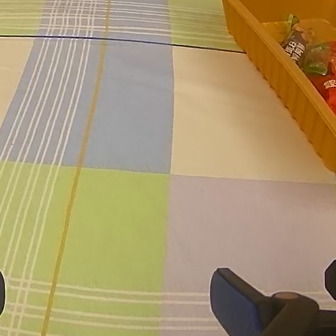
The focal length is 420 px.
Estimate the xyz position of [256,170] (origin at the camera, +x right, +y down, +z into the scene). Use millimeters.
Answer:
(73, 2, 347)

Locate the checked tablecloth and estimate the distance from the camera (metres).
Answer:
[34,108], 0.360 metres

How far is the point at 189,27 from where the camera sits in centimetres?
46.6

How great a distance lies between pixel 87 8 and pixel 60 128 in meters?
0.197

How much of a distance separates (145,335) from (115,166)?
0.447 feet

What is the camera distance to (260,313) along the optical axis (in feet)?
0.336

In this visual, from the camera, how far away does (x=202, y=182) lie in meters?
0.332

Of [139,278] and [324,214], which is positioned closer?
[139,278]

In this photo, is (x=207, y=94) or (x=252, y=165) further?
(x=207, y=94)

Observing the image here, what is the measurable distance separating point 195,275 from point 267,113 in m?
0.181

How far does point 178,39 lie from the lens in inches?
17.63

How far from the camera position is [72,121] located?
14.03 inches

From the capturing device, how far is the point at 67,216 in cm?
29.8

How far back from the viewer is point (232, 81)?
0.414m

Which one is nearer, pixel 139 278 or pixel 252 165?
pixel 139 278

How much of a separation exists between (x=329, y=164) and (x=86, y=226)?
21.1 cm

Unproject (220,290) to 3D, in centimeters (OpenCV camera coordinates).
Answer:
(1.7, 3.9, 13.1)

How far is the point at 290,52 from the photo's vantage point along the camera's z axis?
1.393ft
